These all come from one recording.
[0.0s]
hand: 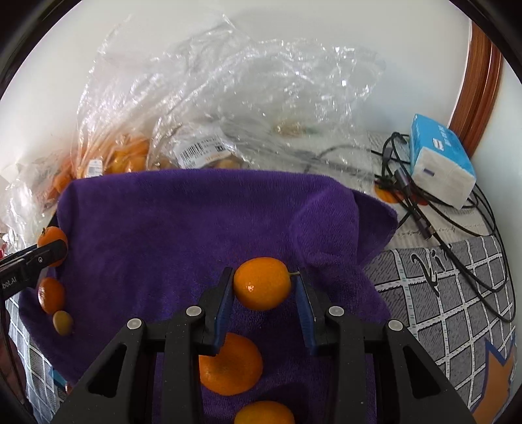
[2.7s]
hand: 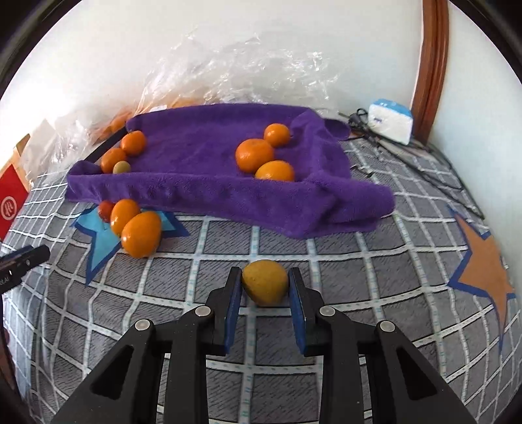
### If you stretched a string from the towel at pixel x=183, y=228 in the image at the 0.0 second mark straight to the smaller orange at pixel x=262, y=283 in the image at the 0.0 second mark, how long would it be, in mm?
That's roughly 98 millimeters.

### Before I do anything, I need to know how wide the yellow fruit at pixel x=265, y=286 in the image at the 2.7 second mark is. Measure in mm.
About 25 millimeters across.

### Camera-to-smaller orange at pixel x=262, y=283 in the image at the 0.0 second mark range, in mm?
It's 101 millimeters away.

